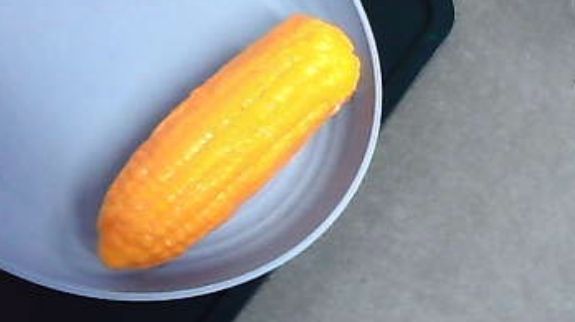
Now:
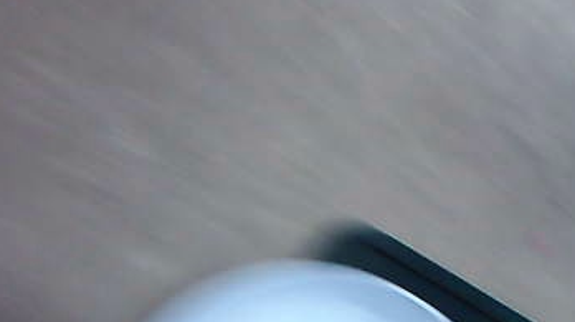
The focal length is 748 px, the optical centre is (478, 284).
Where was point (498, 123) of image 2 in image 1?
out of view
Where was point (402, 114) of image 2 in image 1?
out of view
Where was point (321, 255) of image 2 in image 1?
out of view
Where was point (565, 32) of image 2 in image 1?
out of view
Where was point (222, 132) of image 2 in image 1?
out of view
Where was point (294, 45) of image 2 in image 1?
out of view
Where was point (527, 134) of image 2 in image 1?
out of view
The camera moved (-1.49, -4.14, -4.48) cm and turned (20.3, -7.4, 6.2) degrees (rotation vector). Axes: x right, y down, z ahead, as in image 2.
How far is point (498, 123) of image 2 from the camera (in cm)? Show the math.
Same point in image 1: out of view, so can't triangulate
Depth ≈ 58.2 cm
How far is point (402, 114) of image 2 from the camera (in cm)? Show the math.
Same point in image 1: out of view, so can't triangulate
Depth ≈ 56.6 cm
